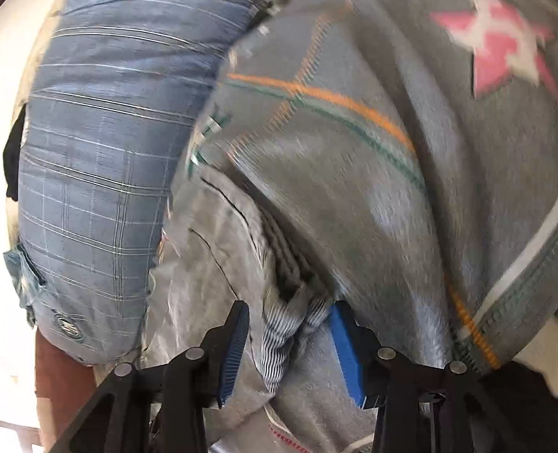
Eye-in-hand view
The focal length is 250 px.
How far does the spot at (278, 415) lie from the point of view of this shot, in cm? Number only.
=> 14.8
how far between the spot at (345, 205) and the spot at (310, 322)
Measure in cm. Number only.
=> 6.3
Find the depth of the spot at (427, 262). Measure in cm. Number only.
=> 8.8
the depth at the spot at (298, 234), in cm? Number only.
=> 13.4
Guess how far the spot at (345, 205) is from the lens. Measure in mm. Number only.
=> 120
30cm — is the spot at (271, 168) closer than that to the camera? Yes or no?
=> yes
